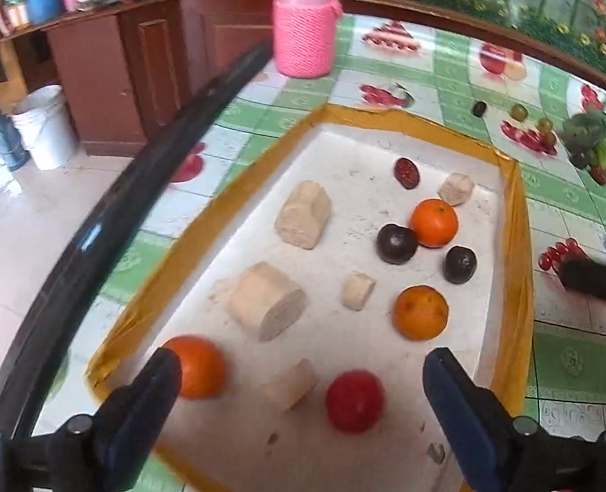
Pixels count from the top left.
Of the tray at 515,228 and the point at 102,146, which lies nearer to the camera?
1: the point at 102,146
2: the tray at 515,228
2: the tray at 515,228
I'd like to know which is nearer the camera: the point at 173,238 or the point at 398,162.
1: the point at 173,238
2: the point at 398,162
1: the point at 173,238
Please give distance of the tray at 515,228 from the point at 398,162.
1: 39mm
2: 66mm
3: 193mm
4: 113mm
4: 113mm
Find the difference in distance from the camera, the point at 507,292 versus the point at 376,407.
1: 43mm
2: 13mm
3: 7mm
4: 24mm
1: 43mm
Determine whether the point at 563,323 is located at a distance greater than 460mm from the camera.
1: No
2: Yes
1: No
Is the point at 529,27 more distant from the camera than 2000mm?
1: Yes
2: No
2: No
